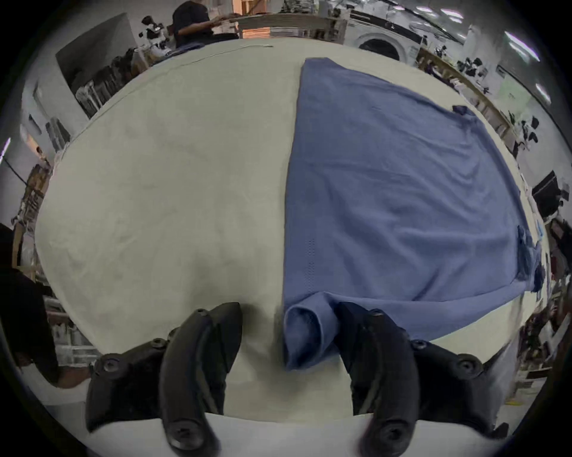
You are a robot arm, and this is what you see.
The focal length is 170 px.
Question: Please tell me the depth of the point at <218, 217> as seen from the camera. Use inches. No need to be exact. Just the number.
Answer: 5

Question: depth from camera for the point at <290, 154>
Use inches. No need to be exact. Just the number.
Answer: 6

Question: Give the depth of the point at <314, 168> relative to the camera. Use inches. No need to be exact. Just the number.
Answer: 6

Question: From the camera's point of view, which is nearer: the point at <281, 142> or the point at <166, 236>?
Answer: point at <166, 236>

